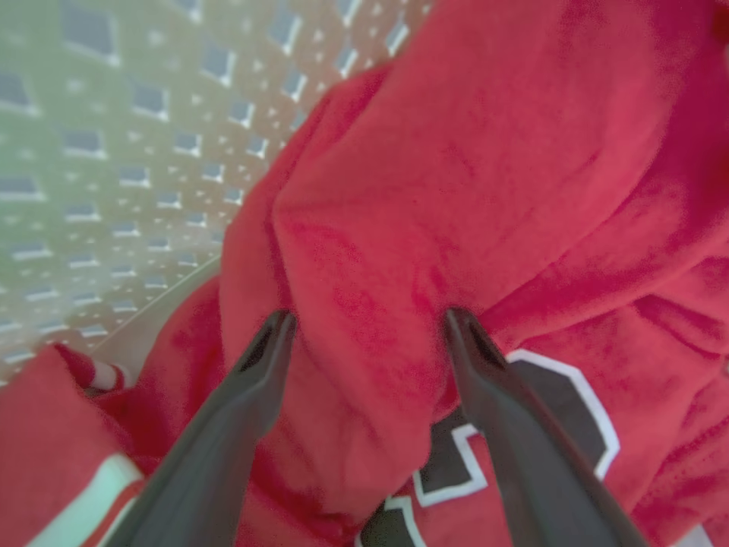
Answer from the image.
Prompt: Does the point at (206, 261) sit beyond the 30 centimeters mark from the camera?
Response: no

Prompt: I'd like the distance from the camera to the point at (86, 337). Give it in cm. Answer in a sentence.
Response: Seen from the camera, the point at (86, 337) lies at a depth of 12.6 centimeters.

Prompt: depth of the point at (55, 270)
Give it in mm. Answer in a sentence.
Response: From the viewpoint of this photo, the point at (55, 270) is 92 millimeters away.

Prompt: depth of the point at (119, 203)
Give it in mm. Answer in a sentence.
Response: The camera sees the point at (119, 203) at a depth of 90 millimeters.

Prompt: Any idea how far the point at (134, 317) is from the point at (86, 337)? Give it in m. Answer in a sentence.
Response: The vector from the point at (134, 317) to the point at (86, 337) has a length of 0.018 meters.

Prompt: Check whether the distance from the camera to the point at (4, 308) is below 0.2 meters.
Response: yes

